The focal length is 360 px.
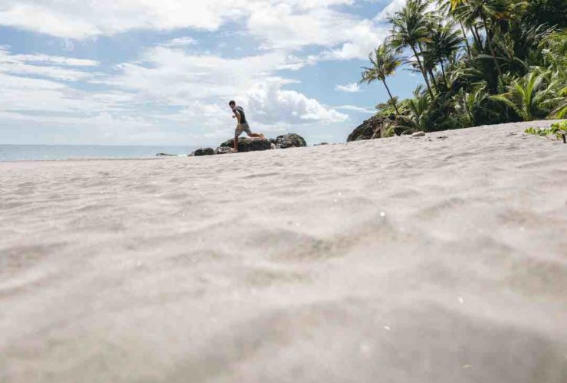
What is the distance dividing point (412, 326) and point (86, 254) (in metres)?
1.47

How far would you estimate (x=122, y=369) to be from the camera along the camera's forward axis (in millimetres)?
925

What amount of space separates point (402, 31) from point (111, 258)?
2786cm

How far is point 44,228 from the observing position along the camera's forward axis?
2.18 metres

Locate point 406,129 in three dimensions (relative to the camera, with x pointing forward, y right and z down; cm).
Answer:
(2097, 713, -358)

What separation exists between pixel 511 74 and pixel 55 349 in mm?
24369

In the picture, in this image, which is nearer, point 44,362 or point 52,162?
point 44,362

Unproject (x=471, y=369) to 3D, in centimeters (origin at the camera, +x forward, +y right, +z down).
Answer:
(88, 46, 43)

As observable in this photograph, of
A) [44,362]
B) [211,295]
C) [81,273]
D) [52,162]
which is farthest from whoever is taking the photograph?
[52,162]

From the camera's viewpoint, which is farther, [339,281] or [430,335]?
[339,281]

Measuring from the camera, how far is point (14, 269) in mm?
1607

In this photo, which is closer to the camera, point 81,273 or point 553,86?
point 81,273

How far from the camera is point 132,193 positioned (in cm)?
325

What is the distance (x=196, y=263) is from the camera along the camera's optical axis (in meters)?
1.51

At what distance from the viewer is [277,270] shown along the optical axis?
1423 mm

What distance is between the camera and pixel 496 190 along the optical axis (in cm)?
220

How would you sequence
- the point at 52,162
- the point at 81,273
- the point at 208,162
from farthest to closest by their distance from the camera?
the point at 52,162
the point at 208,162
the point at 81,273

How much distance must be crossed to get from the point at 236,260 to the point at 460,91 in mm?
22759

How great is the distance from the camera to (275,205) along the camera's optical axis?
91.8 inches

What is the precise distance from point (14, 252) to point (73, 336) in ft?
3.37

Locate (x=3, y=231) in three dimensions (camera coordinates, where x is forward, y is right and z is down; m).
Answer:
(2.20, -1.70, 0.24)

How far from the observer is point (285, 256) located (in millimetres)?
1547

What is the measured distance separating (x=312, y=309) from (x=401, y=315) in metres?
0.27
